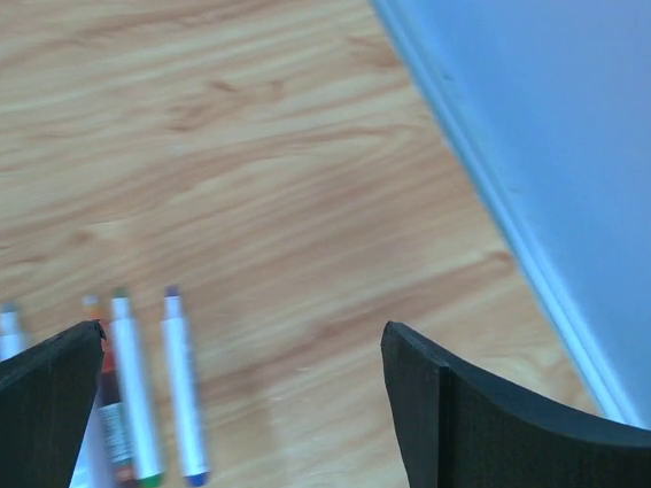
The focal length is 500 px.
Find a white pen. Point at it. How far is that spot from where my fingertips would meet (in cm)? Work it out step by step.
Where the fingertips would meet: pixel (240, 337), depth ~ 14.9 cm
White pen: pixel (192, 456), depth ~ 26.5 cm
Ahead = object depth - fingertip depth = 26.5 - 14.9 = 11.6 cm
Right of the fingertips ~ -3.1 cm
Down from the fingertips ~ 7.9 cm
Straight-line distance = sqrt(ahead**2 + right**2 + down**2) = sqrt(11.6**2 + (-3.1)**2 + 7.9**2) = 14.4 cm
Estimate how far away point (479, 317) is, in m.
0.325
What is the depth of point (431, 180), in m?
0.348
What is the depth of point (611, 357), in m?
0.371
